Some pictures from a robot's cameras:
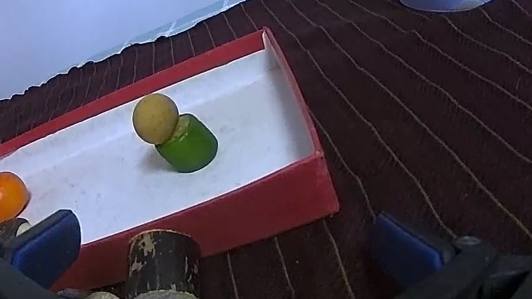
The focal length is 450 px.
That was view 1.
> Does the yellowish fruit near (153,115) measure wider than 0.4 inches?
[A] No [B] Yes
B
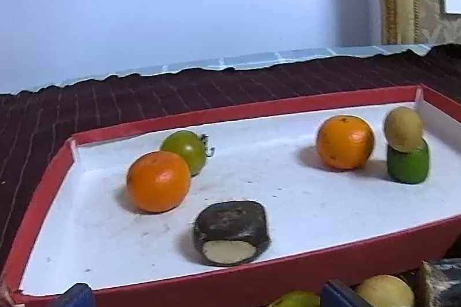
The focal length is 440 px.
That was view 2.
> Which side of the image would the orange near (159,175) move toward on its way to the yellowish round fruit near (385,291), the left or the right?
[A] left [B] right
B
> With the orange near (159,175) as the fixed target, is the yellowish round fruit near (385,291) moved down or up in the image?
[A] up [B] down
A
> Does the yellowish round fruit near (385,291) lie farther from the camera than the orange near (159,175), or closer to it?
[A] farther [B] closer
B
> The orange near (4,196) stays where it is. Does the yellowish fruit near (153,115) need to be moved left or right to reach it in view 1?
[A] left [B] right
A
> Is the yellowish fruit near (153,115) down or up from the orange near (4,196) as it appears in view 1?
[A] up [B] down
A
